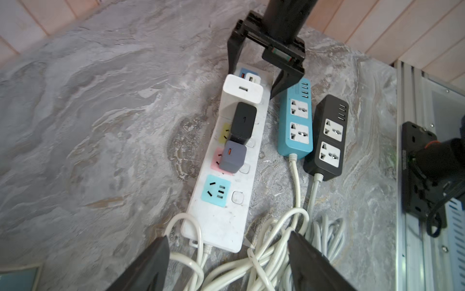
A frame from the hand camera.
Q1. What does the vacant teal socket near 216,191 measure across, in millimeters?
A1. around 34 mm

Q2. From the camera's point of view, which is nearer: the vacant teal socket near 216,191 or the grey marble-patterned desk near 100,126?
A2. the vacant teal socket

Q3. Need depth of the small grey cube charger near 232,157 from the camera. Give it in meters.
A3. around 0.206 m

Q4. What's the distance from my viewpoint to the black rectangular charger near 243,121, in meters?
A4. around 0.213 m

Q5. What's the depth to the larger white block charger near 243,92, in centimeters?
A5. around 22.1 cm

